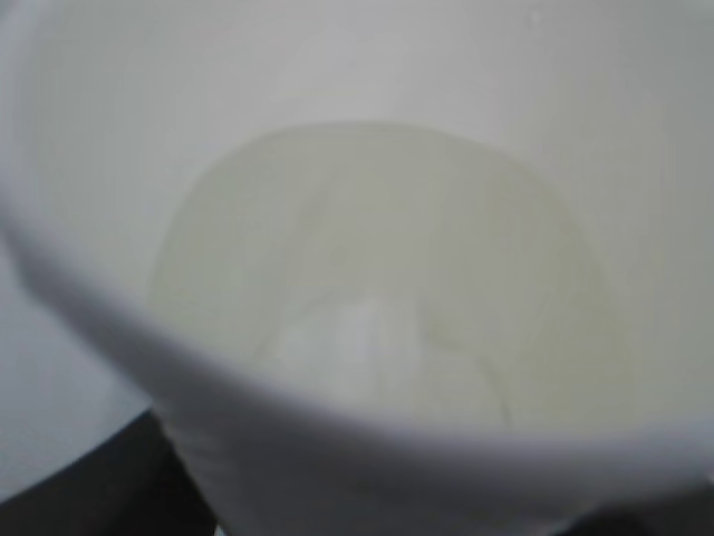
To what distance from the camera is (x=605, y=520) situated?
6.9cm

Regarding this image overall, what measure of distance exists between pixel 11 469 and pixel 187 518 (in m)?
0.09

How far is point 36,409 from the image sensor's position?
0.517ft

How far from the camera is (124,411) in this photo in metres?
0.16

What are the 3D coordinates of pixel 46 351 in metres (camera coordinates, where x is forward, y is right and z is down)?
(0.173, -0.097, 0.032)

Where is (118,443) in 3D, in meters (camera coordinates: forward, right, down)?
(0.083, -0.036, 0.029)

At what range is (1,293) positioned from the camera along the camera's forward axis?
0.621 feet

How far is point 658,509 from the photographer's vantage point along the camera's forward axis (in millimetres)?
66

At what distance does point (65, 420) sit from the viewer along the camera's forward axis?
0.16 metres

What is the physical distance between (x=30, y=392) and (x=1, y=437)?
0.047 ft

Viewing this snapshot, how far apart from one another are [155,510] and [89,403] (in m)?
0.10

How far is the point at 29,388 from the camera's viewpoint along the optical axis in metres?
0.16

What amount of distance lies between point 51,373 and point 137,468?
0.361 feet

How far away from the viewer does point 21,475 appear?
144 millimetres

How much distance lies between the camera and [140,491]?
0.07 m

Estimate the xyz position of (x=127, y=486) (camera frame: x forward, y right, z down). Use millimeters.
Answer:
(71, -30, 30)
